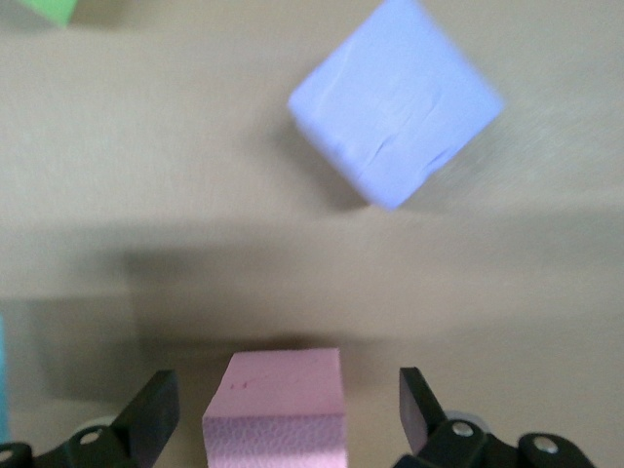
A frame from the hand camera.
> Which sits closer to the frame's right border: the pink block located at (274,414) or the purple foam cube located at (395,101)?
the purple foam cube
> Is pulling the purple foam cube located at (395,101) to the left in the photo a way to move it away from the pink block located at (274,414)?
no
